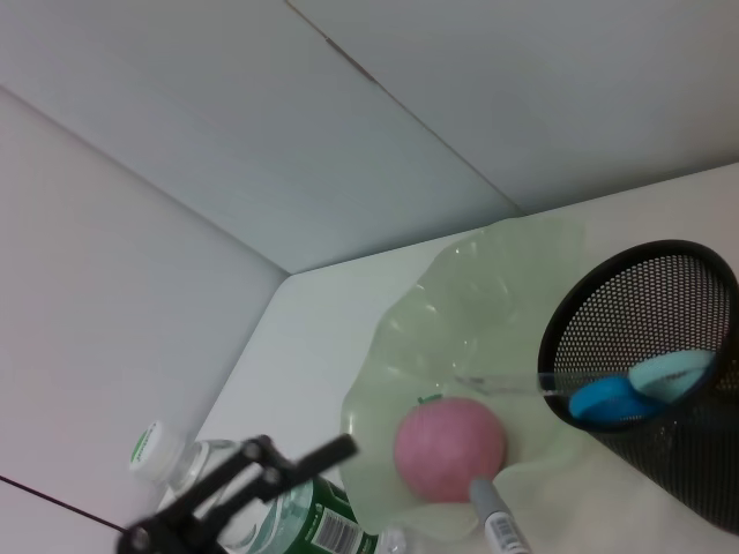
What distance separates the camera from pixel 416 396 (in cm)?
49.4

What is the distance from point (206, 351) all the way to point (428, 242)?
1.153 ft

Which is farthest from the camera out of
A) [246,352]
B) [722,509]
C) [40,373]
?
[246,352]

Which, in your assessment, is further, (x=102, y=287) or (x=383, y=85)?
(x=102, y=287)

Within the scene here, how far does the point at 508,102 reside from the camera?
0.474m

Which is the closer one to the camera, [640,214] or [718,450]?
[718,450]

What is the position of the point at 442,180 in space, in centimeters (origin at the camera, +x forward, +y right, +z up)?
(58.8, 5.5, 8.3)

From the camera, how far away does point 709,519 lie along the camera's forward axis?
297mm

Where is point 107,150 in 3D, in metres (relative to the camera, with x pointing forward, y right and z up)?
(0.790, -0.302, 0.145)

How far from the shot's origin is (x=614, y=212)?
473mm

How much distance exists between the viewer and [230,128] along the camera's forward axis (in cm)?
65.2

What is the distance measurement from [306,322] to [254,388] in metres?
0.096

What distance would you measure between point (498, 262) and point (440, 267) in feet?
0.148

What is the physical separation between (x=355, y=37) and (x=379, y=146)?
11.4cm

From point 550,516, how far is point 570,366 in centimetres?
12.0

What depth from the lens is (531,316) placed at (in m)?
0.467

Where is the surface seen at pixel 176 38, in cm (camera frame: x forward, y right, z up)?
(56.6, -16.1, 19.3)

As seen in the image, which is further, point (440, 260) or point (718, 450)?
point (440, 260)

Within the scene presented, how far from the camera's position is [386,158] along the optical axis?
1.951 ft

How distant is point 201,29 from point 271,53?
0.195 ft

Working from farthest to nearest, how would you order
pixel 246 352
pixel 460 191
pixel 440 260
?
1. pixel 246 352
2. pixel 460 191
3. pixel 440 260

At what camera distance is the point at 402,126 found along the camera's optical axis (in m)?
0.547

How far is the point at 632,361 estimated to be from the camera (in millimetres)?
311
